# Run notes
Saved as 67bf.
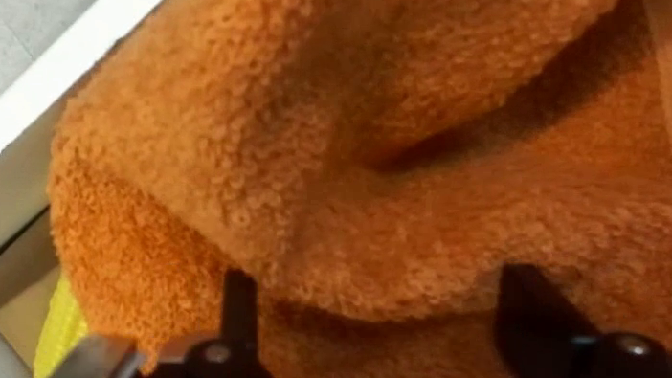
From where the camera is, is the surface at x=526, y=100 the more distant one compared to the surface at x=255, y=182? yes
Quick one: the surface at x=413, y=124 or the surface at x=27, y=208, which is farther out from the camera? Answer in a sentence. The farther one is the surface at x=27, y=208.
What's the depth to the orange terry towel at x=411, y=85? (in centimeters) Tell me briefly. Roughly 15.6 centimetres from the viewpoint.
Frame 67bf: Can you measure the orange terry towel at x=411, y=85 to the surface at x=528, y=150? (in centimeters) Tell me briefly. Just about 3.7 centimetres.
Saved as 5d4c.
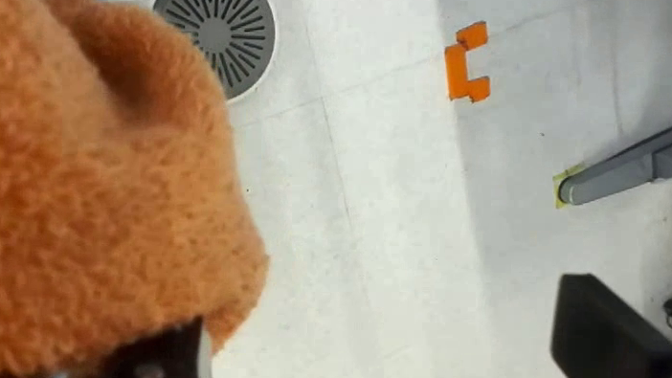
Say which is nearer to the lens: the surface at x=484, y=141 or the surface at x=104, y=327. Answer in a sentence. The surface at x=104, y=327 sits closer.
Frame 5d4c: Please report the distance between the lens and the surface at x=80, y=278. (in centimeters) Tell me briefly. 10.9 centimetres.
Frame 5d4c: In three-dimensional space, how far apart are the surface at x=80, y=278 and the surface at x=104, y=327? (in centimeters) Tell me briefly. Roughly 0.9 centimetres in a straight line.
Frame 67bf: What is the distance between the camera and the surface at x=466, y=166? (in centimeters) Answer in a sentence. It's about 16.9 centimetres away.
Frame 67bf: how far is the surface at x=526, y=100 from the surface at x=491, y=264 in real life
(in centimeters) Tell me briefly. About 4.5 centimetres, straight-line.
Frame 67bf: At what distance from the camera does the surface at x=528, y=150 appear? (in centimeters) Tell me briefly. Roughly 17.3 centimetres.
